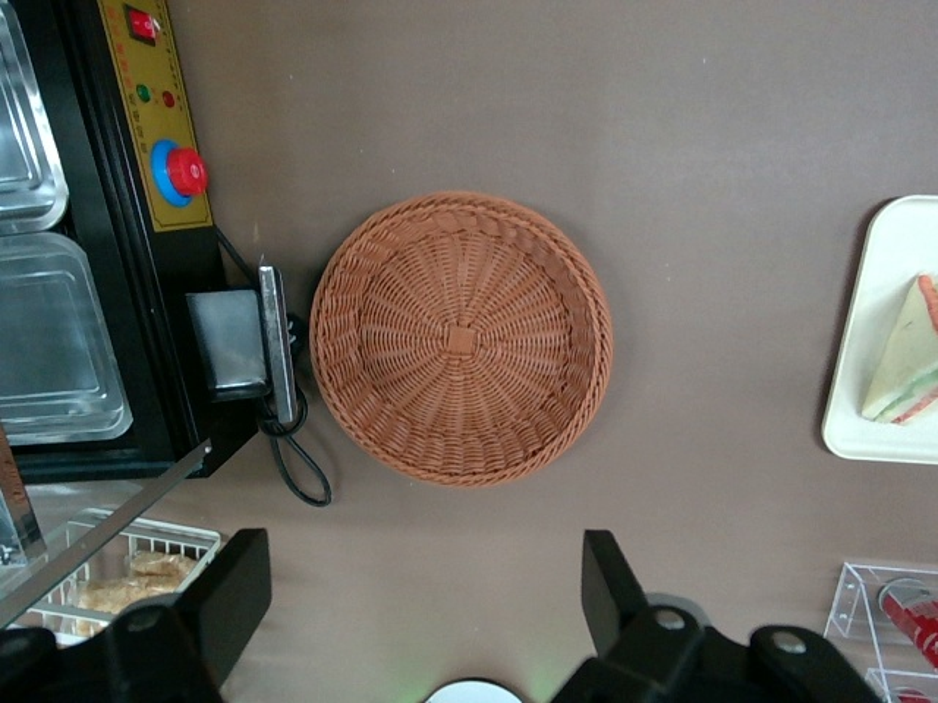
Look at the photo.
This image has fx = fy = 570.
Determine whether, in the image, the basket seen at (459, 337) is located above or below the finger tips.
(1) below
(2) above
(2)
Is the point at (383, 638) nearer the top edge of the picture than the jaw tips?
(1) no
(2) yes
(1)
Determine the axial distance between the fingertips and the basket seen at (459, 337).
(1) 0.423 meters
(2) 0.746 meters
(1)
